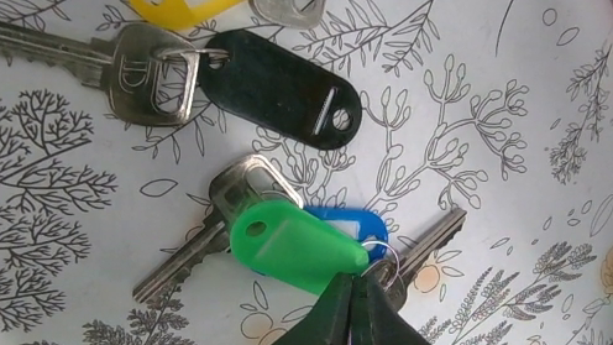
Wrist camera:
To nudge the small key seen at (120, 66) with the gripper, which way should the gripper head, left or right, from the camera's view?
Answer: left
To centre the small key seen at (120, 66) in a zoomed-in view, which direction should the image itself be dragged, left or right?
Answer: right
